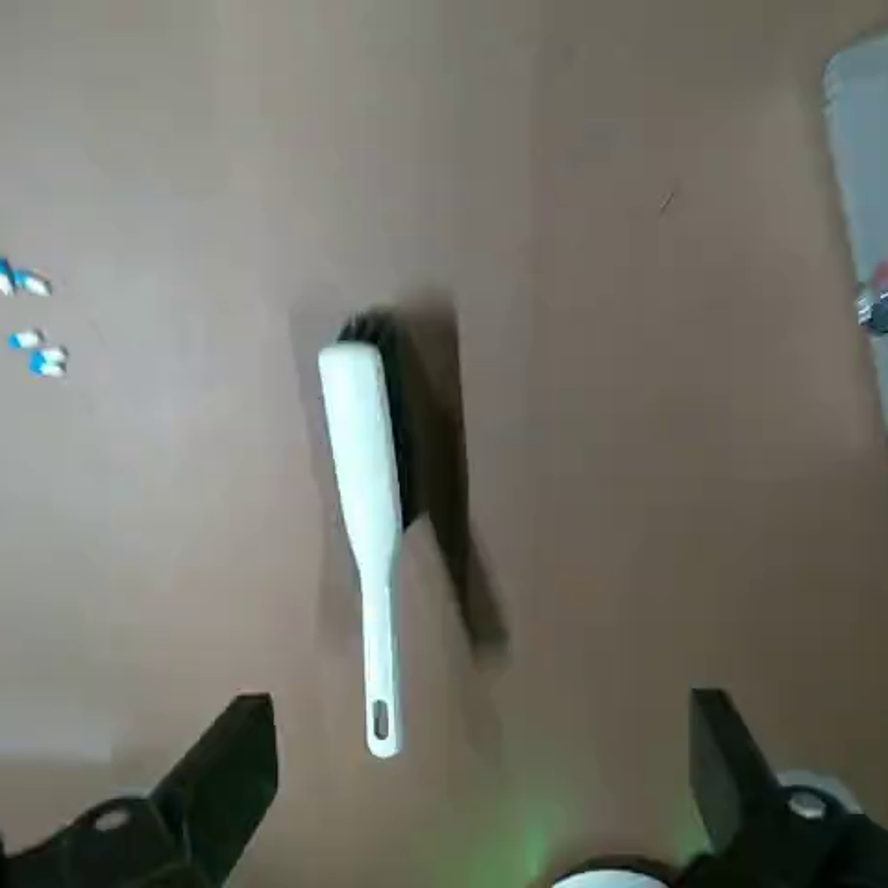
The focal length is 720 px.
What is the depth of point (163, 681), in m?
0.583
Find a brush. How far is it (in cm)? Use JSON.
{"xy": [359, 365], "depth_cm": 42.0}
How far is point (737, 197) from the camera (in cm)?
42.2
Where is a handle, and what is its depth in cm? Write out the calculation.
Location: (383, 702)
Edge pixels: (378, 585), (385, 757)
Apparent span = sqrt((385 - 378)^2 + (757 - 585)^2) = 172 px
Real span ≈ 11.3 cm
Depth = focal length * real span / apparent span = 720 * 11.3 / 172 = 47.3 cm
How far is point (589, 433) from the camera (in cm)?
48.2
